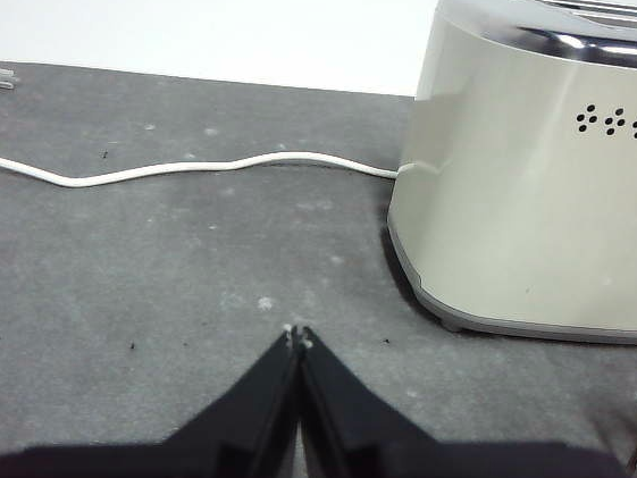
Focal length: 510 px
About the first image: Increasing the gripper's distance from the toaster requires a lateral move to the left.
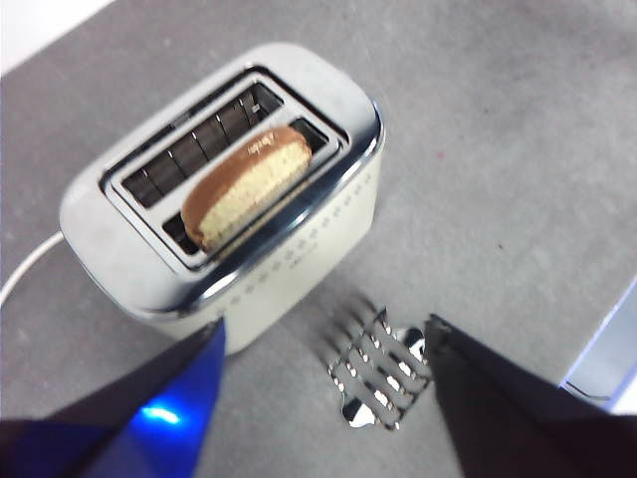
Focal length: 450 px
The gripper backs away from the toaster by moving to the right.
